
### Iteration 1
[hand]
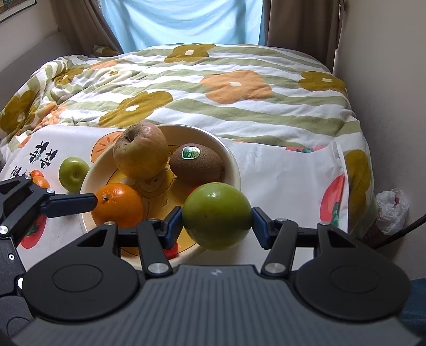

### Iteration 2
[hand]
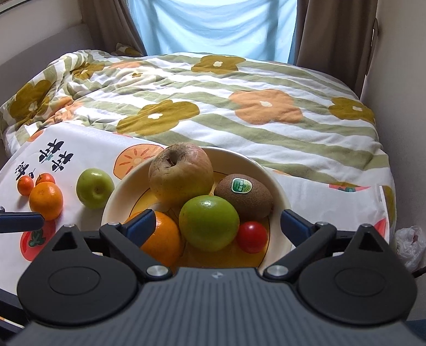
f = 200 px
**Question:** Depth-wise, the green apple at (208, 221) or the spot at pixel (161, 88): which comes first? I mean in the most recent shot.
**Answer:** The nearer one is the green apple at (208, 221).

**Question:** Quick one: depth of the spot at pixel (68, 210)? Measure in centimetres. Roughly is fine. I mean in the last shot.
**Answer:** Looks like 24 centimeters.

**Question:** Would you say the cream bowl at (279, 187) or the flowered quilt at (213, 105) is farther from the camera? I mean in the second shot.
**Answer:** The flowered quilt.

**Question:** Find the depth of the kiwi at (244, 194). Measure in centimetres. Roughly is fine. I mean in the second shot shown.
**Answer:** Its depth is about 21 centimeters.

